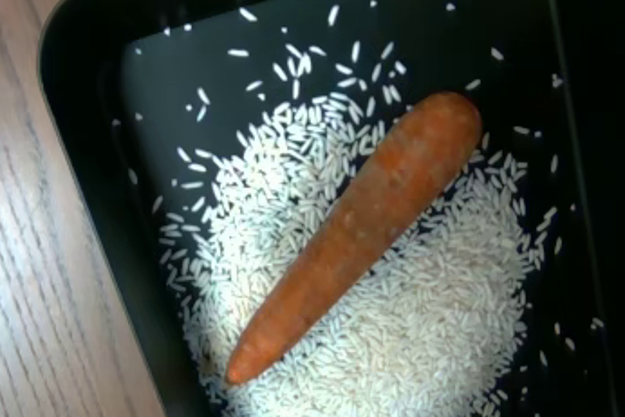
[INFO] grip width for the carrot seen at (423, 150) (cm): 2.2
